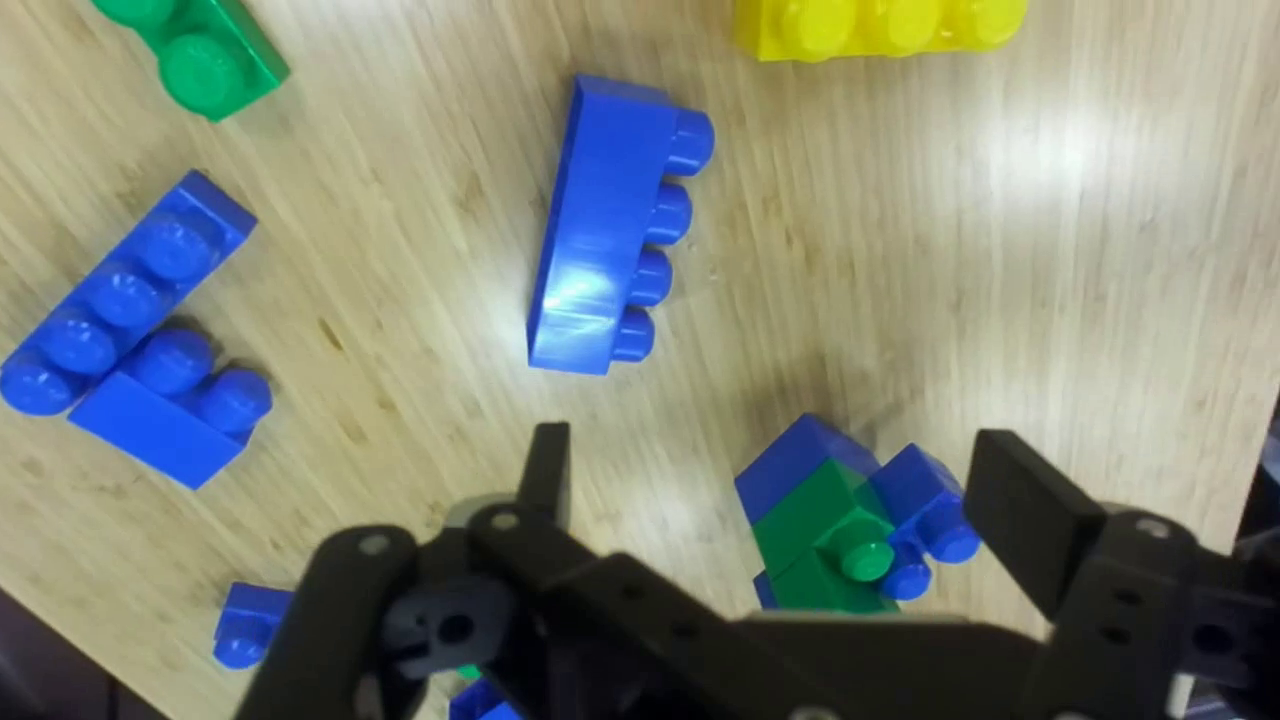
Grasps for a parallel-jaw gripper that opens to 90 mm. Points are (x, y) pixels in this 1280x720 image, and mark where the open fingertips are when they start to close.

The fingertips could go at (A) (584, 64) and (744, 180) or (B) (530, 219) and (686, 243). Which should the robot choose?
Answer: B

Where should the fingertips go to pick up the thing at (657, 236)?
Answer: [[524, 215], [692, 244]]

